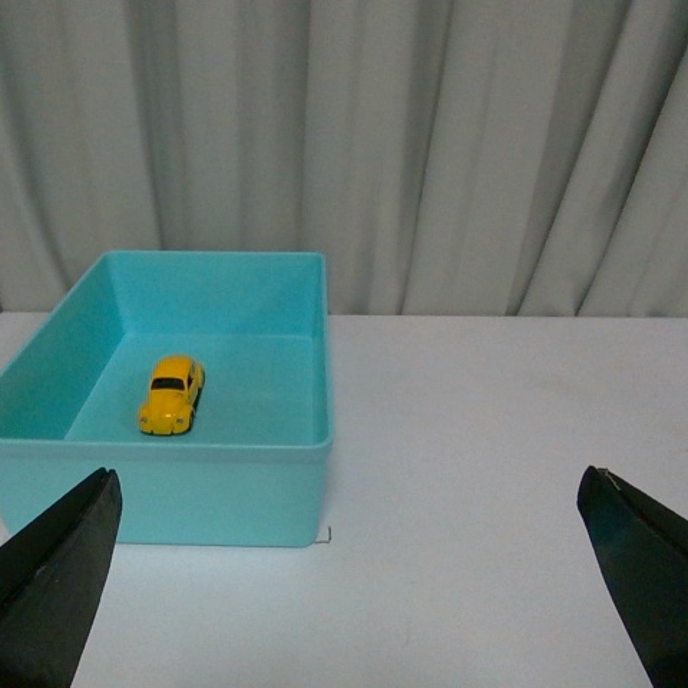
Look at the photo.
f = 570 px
The car sits 415 mm from the gripper's fingertips.
